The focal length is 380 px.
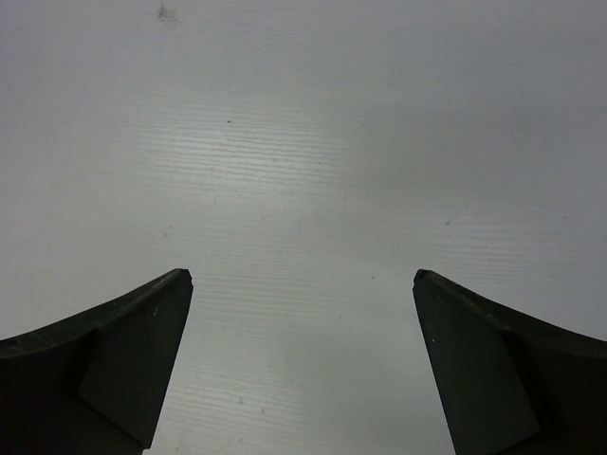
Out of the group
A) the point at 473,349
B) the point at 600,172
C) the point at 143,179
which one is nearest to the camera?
the point at 473,349

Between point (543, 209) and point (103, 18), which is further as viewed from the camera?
point (103, 18)

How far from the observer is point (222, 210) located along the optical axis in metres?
0.278

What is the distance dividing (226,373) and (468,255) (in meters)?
0.188

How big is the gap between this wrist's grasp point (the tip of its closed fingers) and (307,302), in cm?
11.9

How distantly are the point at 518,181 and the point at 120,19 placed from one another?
329 mm

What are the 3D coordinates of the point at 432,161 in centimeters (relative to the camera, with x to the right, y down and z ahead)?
(9.1, -4.5, 25.8)

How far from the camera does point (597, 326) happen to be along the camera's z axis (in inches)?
9.25

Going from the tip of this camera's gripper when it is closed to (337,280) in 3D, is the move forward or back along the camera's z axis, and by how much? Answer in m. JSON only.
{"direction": "forward", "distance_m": 0.112}

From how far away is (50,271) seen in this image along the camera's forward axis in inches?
11.60

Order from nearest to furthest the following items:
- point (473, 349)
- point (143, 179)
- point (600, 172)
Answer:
point (473, 349), point (600, 172), point (143, 179)

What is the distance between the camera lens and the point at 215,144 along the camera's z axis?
282mm

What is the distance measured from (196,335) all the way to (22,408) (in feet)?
0.717

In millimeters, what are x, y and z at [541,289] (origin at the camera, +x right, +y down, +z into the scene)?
(157, 42, 241)

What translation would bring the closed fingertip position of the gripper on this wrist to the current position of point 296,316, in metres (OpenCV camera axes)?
(-0.003, 0.043, 0.115)

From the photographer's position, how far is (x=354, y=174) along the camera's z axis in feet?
0.870

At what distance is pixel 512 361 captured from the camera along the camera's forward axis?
7.9cm

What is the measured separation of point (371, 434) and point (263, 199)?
0.178 metres

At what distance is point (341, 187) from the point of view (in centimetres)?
26.6

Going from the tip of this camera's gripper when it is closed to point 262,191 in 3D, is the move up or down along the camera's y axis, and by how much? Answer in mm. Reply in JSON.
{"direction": "up", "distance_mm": 46}

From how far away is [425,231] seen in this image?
0.255 meters

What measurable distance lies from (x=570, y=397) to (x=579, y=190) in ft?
0.765

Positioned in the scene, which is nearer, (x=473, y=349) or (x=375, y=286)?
(x=473, y=349)

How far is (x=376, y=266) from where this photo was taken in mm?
258

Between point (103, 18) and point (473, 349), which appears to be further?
point (103, 18)

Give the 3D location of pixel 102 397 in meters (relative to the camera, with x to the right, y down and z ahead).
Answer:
(-0.046, 0.040, 0.086)

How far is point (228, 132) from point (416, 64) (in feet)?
0.477
